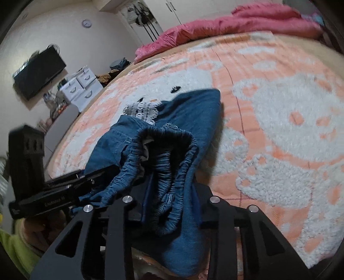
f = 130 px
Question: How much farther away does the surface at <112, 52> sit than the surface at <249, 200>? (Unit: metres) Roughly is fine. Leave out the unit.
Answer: 2.01

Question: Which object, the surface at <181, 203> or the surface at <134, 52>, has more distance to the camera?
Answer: surface at <134, 52>

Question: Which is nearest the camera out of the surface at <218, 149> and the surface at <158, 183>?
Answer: surface at <158, 183>

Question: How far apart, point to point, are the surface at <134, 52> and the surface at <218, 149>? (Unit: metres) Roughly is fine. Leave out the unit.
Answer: 3.52

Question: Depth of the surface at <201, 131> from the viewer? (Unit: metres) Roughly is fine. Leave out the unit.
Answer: 0.14

